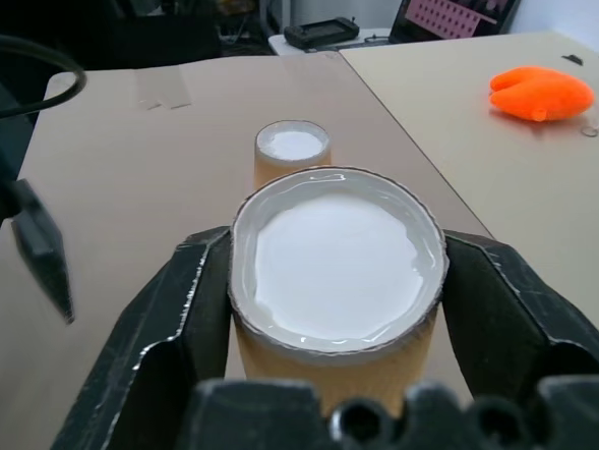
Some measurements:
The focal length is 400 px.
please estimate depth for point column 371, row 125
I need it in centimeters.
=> 46.6cm
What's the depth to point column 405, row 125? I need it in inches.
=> 18.3in
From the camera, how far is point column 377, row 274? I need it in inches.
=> 3.7in
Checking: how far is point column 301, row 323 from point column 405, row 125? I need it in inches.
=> 16.6in
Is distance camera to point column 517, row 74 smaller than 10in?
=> nope
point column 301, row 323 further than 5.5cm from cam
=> yep
